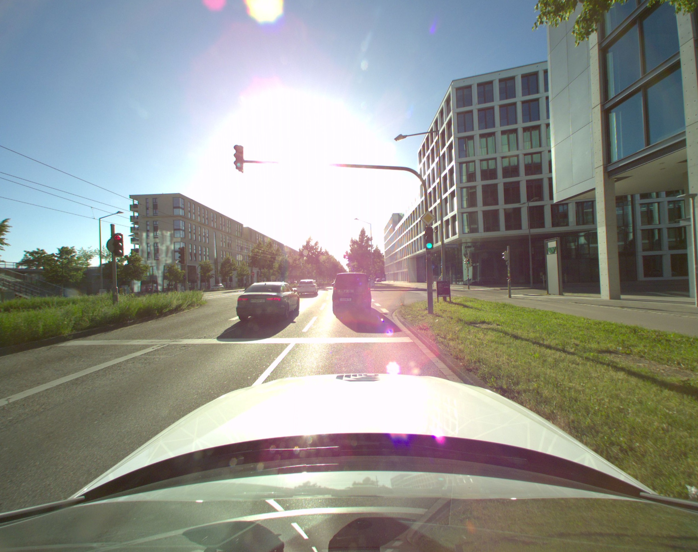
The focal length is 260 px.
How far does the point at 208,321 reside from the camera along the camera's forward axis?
992 centimetres

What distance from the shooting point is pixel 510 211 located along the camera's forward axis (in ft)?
112

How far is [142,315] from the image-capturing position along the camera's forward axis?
391 inches

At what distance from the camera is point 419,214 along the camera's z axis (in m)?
9.51

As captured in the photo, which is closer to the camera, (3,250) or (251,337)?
(251,337)

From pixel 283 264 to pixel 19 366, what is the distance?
232 feet

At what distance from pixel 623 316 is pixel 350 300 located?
990 cm

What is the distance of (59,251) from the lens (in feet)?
93.3

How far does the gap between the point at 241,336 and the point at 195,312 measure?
23.9 feet

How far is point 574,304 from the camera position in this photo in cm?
1264

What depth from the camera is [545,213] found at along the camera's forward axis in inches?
1305

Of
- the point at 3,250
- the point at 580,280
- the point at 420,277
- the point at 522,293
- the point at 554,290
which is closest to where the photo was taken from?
the point at 554,290

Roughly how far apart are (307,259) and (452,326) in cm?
5033

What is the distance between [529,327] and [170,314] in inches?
529

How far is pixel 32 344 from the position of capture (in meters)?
6.10

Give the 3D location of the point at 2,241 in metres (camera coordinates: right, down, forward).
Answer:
(-29.12, -2.73, 21.64)

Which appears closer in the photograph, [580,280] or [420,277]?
[580,280]

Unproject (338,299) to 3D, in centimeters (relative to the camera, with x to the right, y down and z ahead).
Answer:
(-62, 103, 1080)

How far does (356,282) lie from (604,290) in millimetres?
14787

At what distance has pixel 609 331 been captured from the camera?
6.45 metres

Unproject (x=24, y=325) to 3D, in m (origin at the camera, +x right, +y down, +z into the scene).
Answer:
(-8.00, 1.24, 6.35)

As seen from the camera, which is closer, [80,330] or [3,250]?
[80,330]

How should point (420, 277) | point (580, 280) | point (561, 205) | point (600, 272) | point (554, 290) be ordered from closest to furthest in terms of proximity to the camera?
point (600, 272) → point (554, 290) → point (561, 205) → point (580, 280) → point (420, 277)
